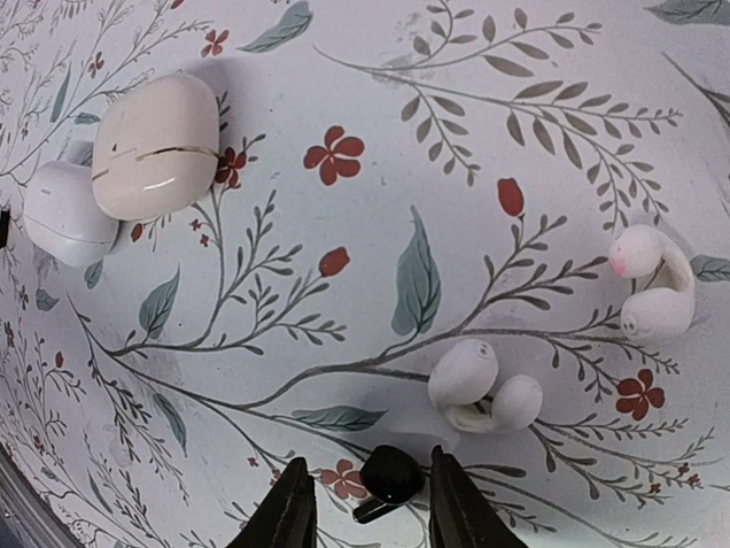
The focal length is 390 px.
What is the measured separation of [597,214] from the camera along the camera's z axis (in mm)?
83

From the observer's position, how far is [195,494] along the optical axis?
13.1cm

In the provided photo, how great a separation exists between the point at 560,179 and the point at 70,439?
0.256m

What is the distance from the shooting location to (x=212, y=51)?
0.116 m

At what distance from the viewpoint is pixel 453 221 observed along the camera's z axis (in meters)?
0.095

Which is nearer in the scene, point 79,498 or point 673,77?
point 673,77

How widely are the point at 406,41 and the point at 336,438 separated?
11.5 centimetres

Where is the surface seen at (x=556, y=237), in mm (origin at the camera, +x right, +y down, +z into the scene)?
(46, -9, 87)

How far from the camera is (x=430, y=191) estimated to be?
0.096 meters

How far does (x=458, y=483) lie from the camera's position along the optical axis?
76mm

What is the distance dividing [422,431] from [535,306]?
4.5 centimetres

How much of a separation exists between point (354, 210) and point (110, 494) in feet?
0.642

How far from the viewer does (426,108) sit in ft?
0.311

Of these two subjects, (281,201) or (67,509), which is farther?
(67,509)

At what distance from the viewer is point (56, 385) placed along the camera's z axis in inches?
6.44

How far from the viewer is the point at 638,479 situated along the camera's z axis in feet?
0.265

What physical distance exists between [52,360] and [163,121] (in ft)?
0.523

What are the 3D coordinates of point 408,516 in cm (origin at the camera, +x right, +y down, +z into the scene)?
(1.3, 7.4, 10.3)

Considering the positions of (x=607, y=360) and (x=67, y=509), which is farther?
(x=67, y=509)

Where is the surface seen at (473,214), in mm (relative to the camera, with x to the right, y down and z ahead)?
(27, -15, 93)

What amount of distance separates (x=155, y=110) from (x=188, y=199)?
2.9cm
